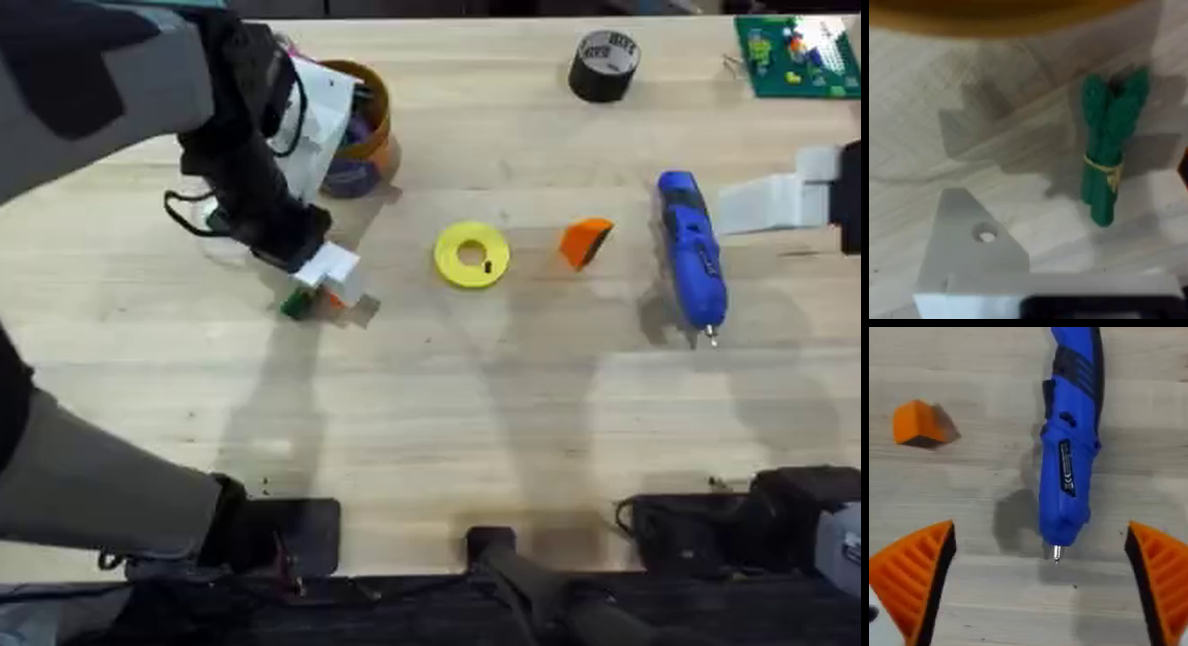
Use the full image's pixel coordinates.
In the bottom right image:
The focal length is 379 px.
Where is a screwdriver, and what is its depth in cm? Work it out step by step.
Pixel: (1070, 441)
Opposite edges: (1040, 442), (1099, 445)
Apparent size = √((1099 - 1040)² + (445 - 442)²) = 59 px
Physical size ≈ 5.4 cm
Depth = focal length · physical size / apparent size = 379 · 5.4 / 59 = 34.7 cm
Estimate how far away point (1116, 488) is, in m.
0.376
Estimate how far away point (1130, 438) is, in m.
0.370
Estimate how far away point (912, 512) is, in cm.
38.5
